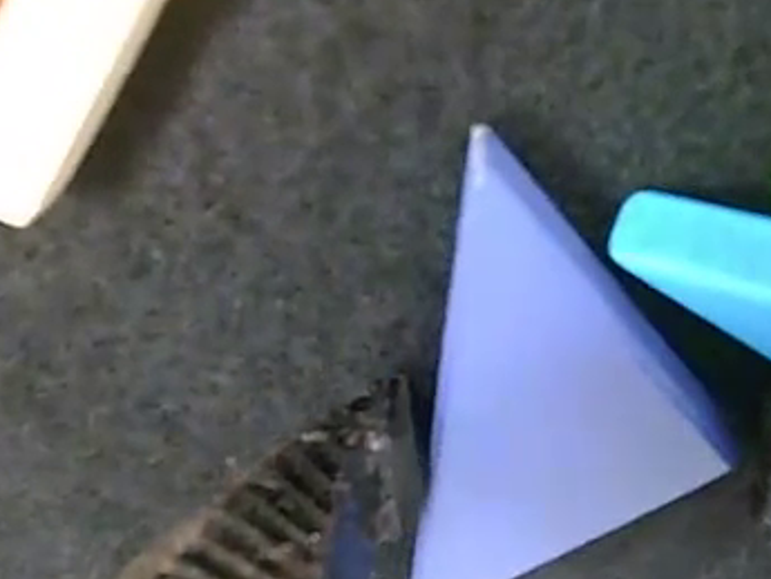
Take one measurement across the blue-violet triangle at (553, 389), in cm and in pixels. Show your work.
Actual span ≈ 3.4 cm
Edges: (438, 374), (715, 411)
Apparent span = √((715 - 438)² + (411 - 374)²) = 279 px
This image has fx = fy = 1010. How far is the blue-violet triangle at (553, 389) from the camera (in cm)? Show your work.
Distance from the camera = focal length · actual span / apparent span = 1010 · 3.4 / 279 = 12.3 cm
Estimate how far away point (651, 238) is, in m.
0.104
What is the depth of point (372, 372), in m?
0.125
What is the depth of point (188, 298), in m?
0.121
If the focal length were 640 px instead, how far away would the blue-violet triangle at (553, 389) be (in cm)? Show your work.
Distance from the camera = focal length · actual span / apparent span = 640 · 3.4 / 279 = 7.8 cm
